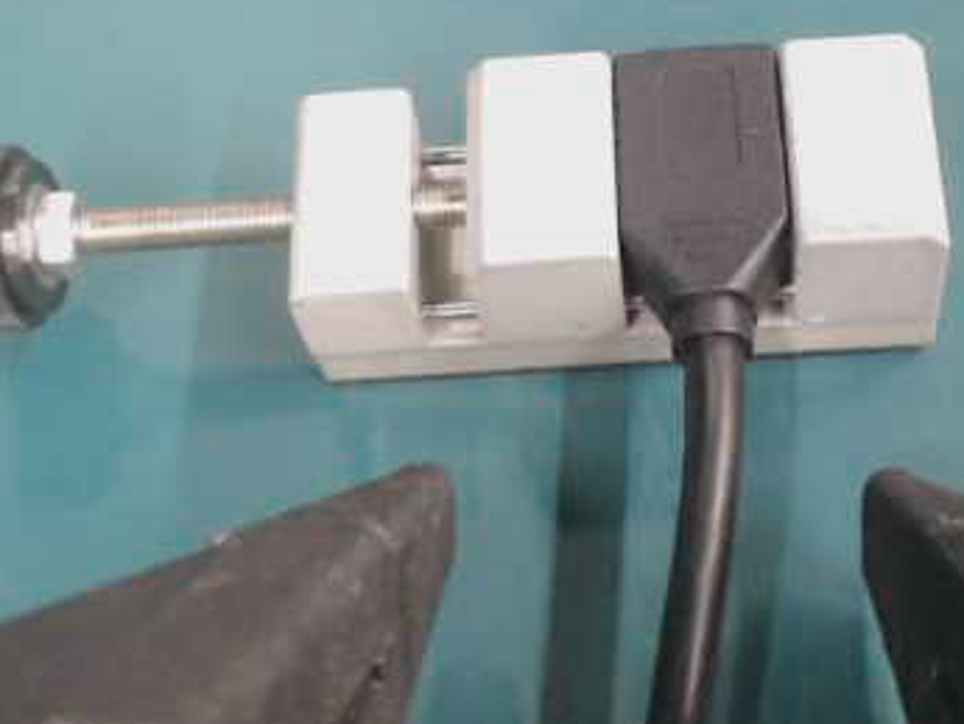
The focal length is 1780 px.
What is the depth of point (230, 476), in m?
0.182
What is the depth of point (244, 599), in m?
0.106
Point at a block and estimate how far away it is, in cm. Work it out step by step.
Pixel: (862, 199)
Edge pixels: (861, 37), (873, 344)
Span in pixels = sqrt((873 - 861)^2 + (344 - 37)^2) = 307 px
Physical span ≈ 3.1 cm
Distance from the camera = focal length * physical span / span in pixels = 1780 * 3.1 / 307 = 18.0 cm
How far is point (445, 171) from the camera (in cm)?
18.6
